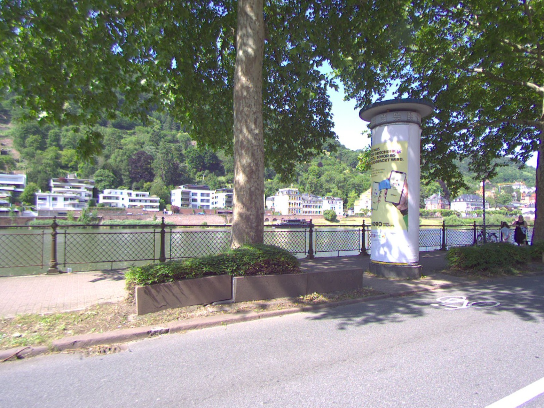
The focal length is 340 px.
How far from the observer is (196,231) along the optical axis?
9.66 metres

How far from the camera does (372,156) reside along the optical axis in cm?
908

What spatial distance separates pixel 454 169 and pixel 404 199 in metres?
12.6

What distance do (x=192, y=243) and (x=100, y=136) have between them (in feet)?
11.5

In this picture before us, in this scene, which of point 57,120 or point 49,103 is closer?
point 49,103

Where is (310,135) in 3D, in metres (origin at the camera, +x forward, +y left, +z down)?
(14.33, -1.60, -2.74)

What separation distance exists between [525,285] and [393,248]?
2.84 meters

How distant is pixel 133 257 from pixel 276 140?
698 cm

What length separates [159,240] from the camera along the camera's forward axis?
909 cm

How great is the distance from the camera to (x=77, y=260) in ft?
26.7

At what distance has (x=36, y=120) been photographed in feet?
22.1

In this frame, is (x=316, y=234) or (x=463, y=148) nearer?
(x=316, y=234)

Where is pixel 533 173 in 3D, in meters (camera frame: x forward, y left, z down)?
(13.69, -10.34, -1.16)

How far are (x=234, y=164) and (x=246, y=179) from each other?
14.8 inches

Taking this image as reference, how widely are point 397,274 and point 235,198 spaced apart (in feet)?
15.0

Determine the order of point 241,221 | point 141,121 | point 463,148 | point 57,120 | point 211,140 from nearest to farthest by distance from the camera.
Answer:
point 241,221 < point 57,120 < point 141,121 < point 211,140 < point 463,148

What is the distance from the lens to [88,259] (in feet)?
27.1

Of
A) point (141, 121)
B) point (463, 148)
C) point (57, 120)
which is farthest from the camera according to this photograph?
point (463, 148)

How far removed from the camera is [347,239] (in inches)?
503

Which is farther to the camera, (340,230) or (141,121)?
(340,230)

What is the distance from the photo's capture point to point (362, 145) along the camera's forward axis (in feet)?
67.1

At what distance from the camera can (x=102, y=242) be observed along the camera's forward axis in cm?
847

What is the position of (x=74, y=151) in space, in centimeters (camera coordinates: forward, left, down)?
(743, 430, -109)
